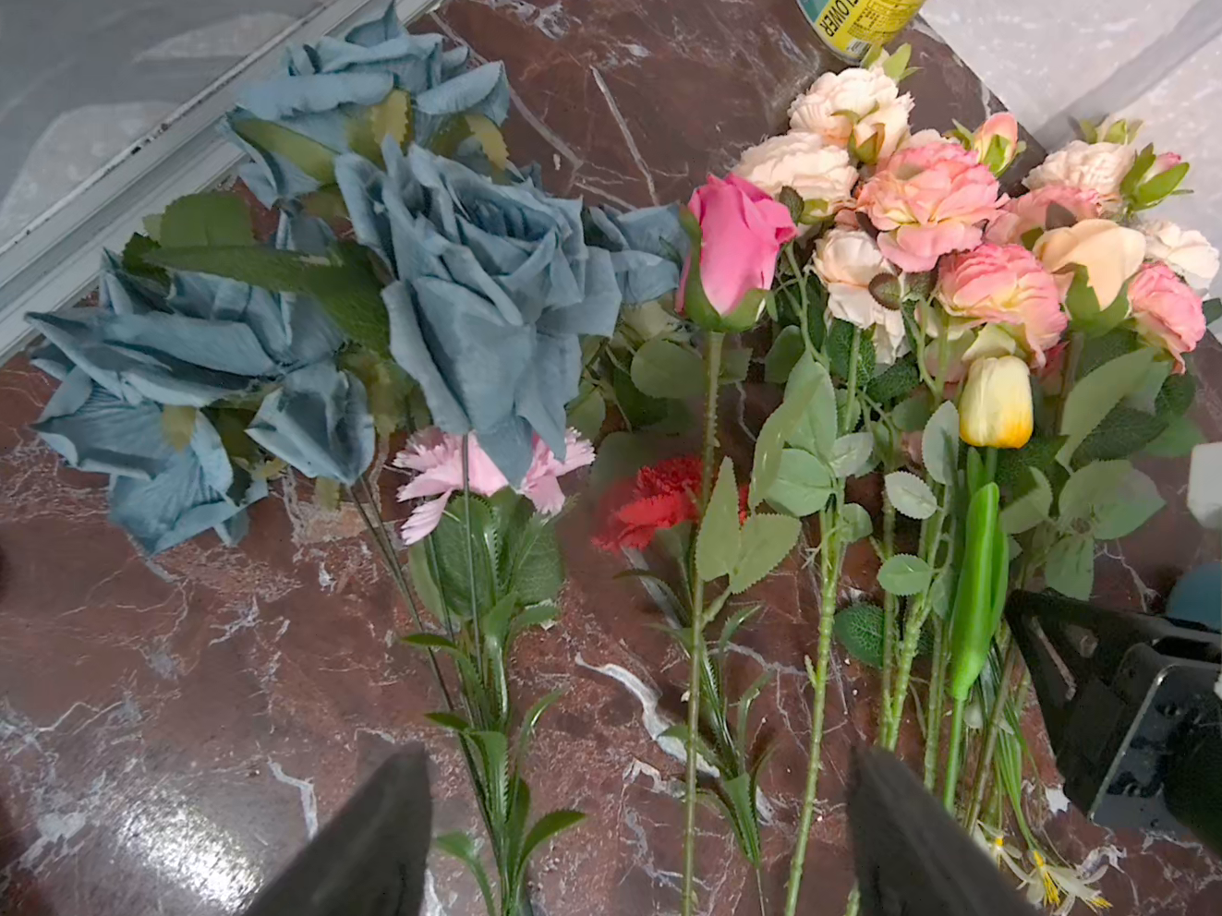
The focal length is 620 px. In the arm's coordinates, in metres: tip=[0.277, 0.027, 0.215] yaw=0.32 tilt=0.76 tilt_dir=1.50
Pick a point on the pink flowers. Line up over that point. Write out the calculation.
Pink flowers: at (966, 264)
Where the gripper would land: (506, 665)
Gap right in the picture ~ 0.218 m
Gap up in the picture ~ 0.174 m
Picture right, in the arm's axes = (cos(yaw), sin(yaw)) = (cos(0.32), sin(0.32)) = (0.949, 0.315)
Picture up, in the arm's axes = (-sin(yaw), cos(yaw)) = (-0.315, 0.949)
Move = gap right * picture right + gap up * picture up = 0.218 * (0.949, 0.315) + 0.174 * (-0.315, 0.949) = (0.152, 0.234) m
Target = tip + move = (0.277, 0.027) + (0.152, 0.234) = (0.429, 0.261) m
Length of the move = sqrt(0.152**2 + 0.234**2) = 0.279 m
Lined up already (within 0.02 m)? 0.279 >= 0.02, so no
